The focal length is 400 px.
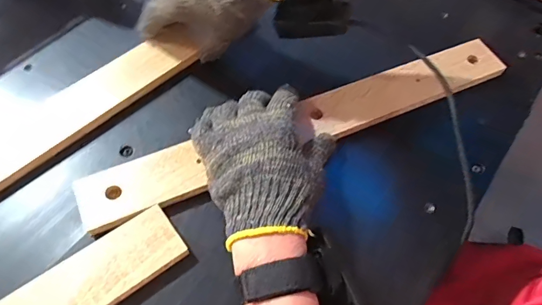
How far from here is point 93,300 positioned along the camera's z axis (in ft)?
1.02

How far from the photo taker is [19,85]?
44.1 centimetres

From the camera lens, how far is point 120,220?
351 mm

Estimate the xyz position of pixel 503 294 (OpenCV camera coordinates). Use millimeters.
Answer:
(286, 174, 494)

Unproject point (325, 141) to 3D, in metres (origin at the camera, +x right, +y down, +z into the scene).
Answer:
(0.052, -0.010, 0.385)

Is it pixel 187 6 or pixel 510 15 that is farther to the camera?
pixel 510 15

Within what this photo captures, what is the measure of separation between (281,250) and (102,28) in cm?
35.8

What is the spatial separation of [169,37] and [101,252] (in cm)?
23.1

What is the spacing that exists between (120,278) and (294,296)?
0.14m

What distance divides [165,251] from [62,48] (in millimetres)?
280

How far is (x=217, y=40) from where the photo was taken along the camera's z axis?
1.306 feet

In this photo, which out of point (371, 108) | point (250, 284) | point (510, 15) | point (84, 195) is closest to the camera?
point (250, 284)

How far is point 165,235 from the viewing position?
34.1 centimetres

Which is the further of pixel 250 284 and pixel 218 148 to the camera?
pixel 218 148

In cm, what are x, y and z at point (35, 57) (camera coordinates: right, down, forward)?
(-26.2, -10.6, 45.0)

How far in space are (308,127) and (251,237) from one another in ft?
0.48

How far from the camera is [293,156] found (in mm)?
327

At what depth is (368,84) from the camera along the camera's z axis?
436 mm

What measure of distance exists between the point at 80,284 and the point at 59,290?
0.052 ft

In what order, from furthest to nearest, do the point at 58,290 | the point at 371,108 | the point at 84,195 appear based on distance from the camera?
the point at 371,108
the point at 84,195
the point at 58,290

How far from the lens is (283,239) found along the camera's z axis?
0.969 feet

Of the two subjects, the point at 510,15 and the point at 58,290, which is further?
the point at 510,15

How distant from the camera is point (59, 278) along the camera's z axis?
1.037 ft
